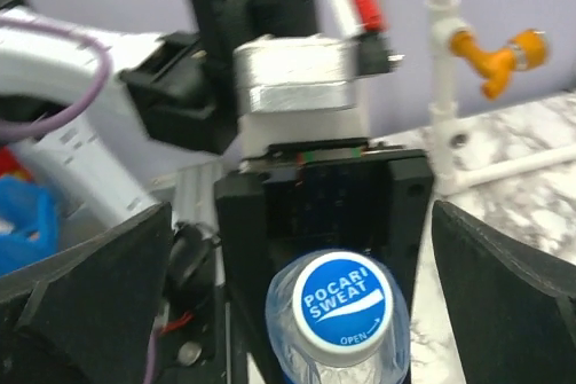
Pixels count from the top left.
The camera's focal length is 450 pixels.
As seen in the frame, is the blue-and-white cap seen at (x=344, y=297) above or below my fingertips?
below
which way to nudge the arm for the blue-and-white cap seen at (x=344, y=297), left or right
right
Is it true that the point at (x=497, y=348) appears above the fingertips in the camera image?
no
